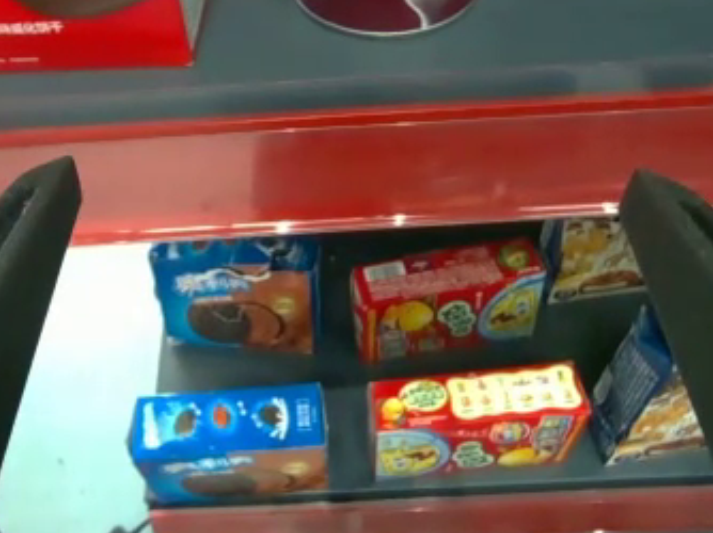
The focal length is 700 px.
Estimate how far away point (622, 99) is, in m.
0.202
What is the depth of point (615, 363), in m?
0.473
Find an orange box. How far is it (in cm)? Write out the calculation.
Pixel: (500, 418)
Opposite edges: (371, 431), (590, 409)
Span in the image = √((590 - 371)² + (431 - 409)²) = 220 px
Real span ≈ 14.7 cm
Distance from the camera = focal length · real span / span in the image = 700 · 14.7 / 220 = 46.8 cm
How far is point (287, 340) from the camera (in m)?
0.564
